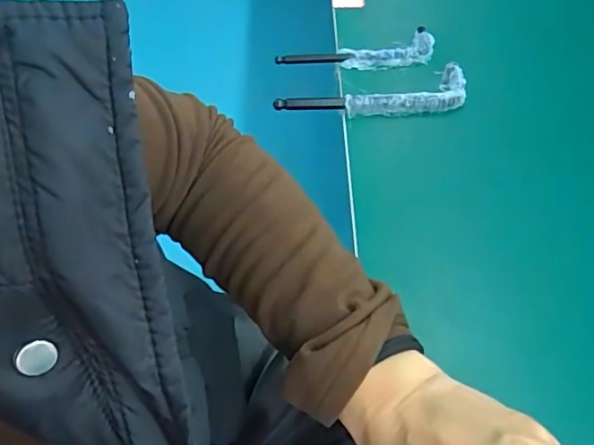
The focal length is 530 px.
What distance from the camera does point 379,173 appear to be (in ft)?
1.74

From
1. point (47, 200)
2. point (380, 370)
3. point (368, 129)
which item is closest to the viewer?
point (47, 200)

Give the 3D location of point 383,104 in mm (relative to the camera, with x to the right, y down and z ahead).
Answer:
(79, -108, 463)

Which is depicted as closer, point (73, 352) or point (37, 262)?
point (37, 262)

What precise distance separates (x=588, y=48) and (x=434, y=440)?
0.47 metres

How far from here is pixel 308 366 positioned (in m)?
0.26

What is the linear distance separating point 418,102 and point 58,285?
0.38 m

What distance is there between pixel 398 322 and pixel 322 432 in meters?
0.31

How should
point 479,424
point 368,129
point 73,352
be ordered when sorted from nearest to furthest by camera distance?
point 73,352
point 479,424
point 368,129

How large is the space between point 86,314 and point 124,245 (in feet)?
0.07

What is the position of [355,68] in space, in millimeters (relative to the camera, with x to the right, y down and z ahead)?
(58, -152, 498)

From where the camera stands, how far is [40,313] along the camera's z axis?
0.504ft

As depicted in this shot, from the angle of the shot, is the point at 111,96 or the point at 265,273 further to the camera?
the point at 265,273

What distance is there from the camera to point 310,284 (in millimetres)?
276

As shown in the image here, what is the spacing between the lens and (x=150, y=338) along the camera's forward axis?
160mm

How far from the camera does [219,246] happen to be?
314 mm

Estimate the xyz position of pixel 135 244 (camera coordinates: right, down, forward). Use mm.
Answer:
(-44, 5, 149)

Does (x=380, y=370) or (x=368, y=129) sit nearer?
(x=380, y=370)

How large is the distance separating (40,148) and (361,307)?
0.17 metres

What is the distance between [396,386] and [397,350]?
0.71 inches

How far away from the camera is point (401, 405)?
0.24 metres

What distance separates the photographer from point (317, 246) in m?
0.29

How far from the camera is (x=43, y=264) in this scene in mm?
143
